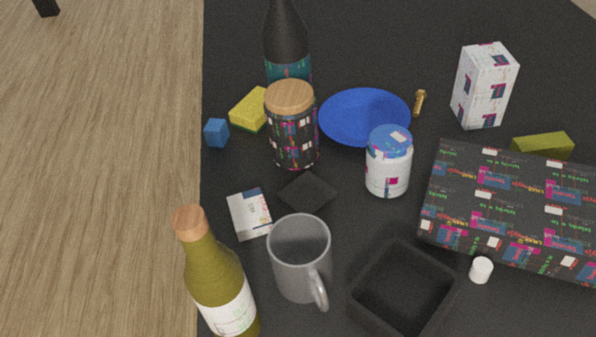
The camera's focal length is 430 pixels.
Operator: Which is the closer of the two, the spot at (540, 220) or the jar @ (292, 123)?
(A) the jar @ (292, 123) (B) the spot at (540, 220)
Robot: (B)
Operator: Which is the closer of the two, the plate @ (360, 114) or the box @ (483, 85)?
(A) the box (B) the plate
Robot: (A)
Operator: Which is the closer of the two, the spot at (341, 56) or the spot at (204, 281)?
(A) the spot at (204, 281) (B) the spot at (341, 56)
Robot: (A)
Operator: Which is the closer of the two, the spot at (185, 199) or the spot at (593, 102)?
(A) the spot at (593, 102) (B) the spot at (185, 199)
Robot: (A)
